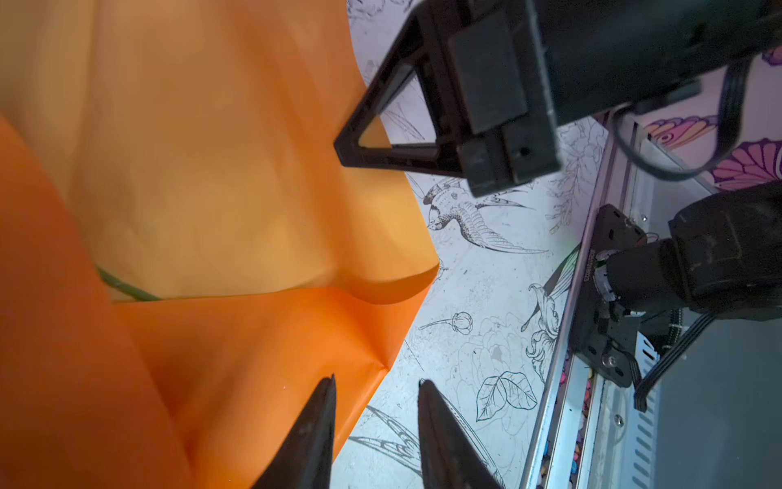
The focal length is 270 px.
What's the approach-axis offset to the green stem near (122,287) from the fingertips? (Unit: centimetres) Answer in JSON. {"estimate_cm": 9.2}
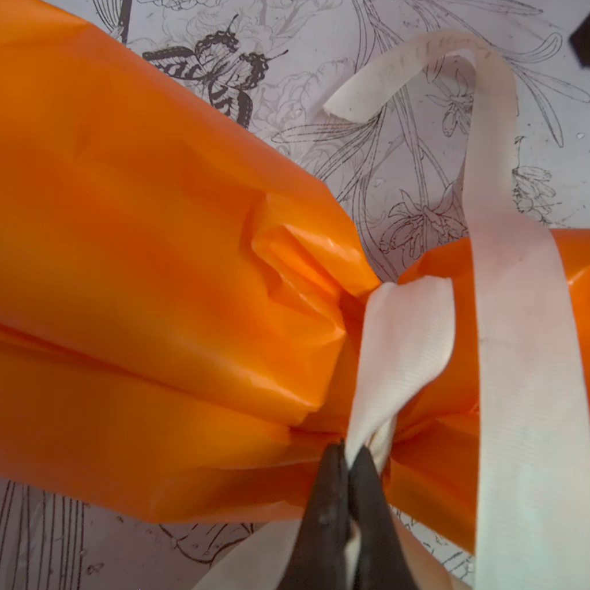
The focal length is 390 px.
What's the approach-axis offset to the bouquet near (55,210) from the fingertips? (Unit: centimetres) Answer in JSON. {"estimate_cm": 3.0}
